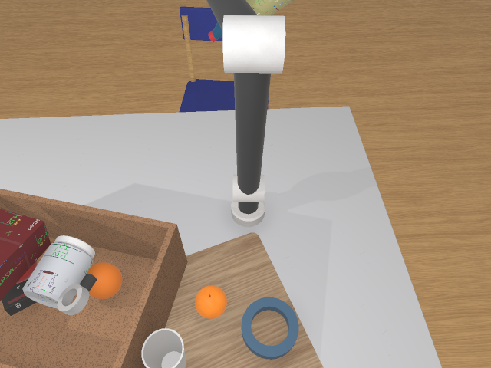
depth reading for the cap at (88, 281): 687 millimetres
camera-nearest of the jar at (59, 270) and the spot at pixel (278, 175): The jar at (59, 270)
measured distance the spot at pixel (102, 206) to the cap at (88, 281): 267 millimetres
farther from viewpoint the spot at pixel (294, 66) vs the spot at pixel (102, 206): The spot at pixel (294, 66)
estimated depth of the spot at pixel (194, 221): 888 millimetres
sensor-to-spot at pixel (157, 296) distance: 649 millimetres
